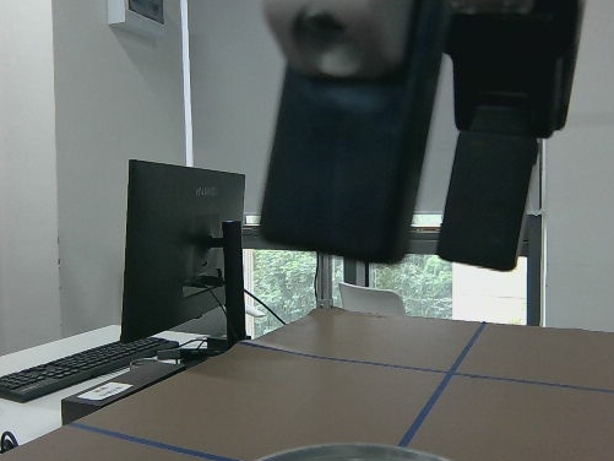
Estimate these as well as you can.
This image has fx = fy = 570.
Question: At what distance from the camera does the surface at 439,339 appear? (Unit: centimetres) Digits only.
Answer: 111.3

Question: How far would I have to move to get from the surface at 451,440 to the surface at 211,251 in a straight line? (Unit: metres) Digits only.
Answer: 0.734

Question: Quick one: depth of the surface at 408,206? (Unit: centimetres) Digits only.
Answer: 9.0

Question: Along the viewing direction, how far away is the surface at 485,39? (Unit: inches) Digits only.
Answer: 5.9

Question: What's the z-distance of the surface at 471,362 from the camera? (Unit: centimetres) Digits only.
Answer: 96.2

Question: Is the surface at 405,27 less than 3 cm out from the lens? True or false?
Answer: False.

